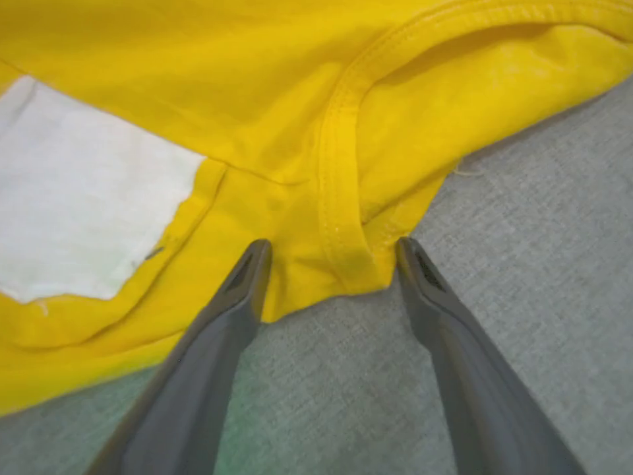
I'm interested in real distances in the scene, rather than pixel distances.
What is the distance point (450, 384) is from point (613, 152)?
4.19 inches

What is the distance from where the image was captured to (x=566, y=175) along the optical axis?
0.353ft

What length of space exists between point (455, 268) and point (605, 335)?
1.88 inches

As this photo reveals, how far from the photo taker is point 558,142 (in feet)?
0.37

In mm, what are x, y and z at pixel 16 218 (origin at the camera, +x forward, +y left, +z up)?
(116, 110, 7)

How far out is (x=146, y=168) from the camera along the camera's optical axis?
0.12m

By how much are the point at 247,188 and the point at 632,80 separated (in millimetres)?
156

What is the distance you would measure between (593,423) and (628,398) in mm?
14

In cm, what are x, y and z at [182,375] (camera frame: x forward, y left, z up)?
(6.4, 2.6, -2.7)

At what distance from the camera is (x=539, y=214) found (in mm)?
105

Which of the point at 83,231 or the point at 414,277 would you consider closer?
the point at 414,277

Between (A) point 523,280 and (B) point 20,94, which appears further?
(B) point 20,94

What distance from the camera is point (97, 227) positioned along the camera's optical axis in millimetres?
119

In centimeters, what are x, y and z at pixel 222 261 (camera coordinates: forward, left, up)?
(11.6, 3.3, -0.8)

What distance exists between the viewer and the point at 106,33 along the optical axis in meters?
0.12

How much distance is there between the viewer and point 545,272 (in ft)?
0.33

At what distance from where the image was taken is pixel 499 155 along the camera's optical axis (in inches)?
4.44

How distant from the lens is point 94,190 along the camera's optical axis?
0.397 feet

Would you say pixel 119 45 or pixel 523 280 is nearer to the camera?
pixel 523 280

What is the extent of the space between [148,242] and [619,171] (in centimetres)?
16.9

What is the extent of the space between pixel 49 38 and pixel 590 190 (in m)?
0.21
